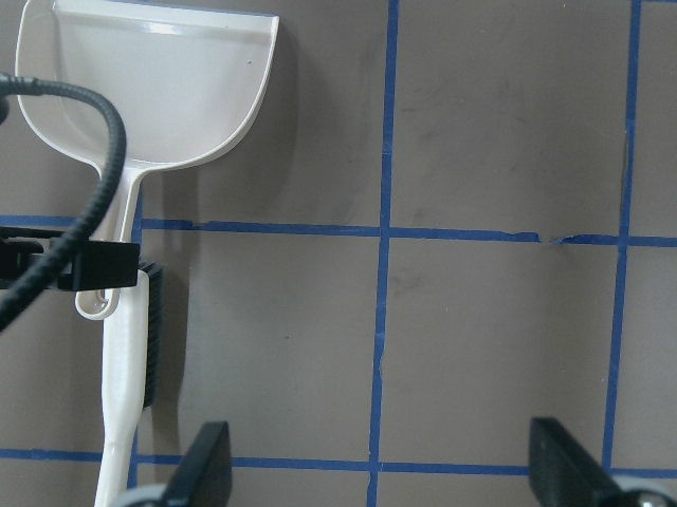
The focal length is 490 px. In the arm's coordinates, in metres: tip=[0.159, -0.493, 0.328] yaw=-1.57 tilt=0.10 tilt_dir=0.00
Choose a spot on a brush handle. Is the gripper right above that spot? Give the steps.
Brush handle: at (125, 327)
Where the gripper would land: (354, 313)
Error right in the picture ≈ -0.205 m
Error up in the picture ≈ -0.004 m
Picture right, in the arm's axes = (cos(yaw), sin(yaw)) = (cos(-1.57), sin(-1.57)) = (0.001, -1.000)
Picture up, in the arm's axes = (-sin(yaw), cos(yaw)) = (1.000, 0.001)
Move = error right * picture right + error up * picture up = -0.205 * (0.001, -1.000) + (-0.004) * (1.000, 0.001) = (-0.004, 0.205) m
New position = tip + move = (0.159, -0.493) + (-0.004, 0.205) = (0.155, -0.288) m
Length of the move = sqrt((-0.004)^2 + 0.205^2) = 0.205 m
Lined up (within 0.02 m)? 0.205 >= 0.02, so no
